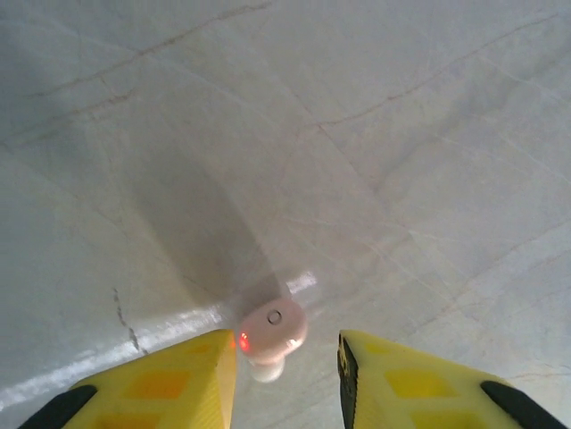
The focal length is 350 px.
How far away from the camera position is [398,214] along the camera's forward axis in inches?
4.53

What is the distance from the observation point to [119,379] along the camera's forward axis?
6.6cm

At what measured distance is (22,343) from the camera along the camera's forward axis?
0.09 metres

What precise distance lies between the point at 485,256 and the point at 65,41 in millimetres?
147

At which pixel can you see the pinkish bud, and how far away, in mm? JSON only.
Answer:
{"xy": [272, 332], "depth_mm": 107}

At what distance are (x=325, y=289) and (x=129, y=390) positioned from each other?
68mm

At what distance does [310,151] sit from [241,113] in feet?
0.07

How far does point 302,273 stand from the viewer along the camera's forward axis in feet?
0.36

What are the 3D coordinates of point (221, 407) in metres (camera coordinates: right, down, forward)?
(-0.013, 0.041, 0.075)

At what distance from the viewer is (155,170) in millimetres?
90

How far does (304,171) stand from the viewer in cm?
10.1

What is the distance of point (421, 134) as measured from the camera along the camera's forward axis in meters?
0.11

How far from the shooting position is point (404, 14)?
0.313ft

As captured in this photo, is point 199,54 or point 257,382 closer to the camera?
point 199,54

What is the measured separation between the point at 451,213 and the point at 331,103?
59 mm

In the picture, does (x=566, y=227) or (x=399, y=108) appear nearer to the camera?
(x=399, y=108)

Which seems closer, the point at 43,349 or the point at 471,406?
the point at 471,406

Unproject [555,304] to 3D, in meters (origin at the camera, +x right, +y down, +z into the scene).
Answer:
(0.121, 0.039, 0.153)
